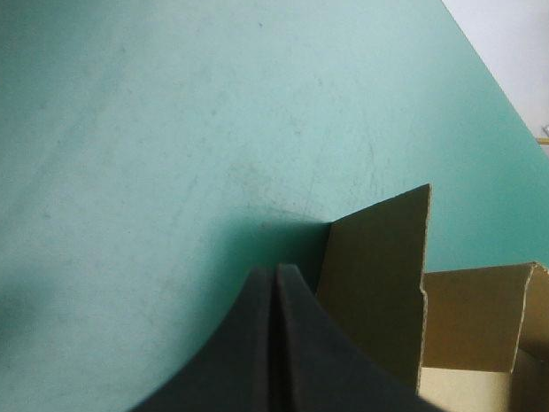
**Am I right that the spot at pixel (259, 222) is closer to the camera than the spot at pixel (65, 226), or not?**
no

**Who is nearer to the camera, the spot at pixel (306, 137) or the spot at pixel (479, 181)?**
the spot at pixel (306, 137)

**Is the spot at pixel (191, 274) more remote from the camera than the spot at pixel (300, 213)?**
no

**Find the depth of the spot at pixel (158, 146).**
24.2 cm

**Distance, the spot at pixel (479, 181) to the spot at pixel (191, 274)?**
39.2 cm

**Based on this photo, what's the distance between the spot at pixel (158, 146) and the spot at pixel (259, 222)?**
8.2 cm

**How long would a straight line from the spot at pixel (306, 137) to the spot at pixel (300, 213) be?**
5.9 cm

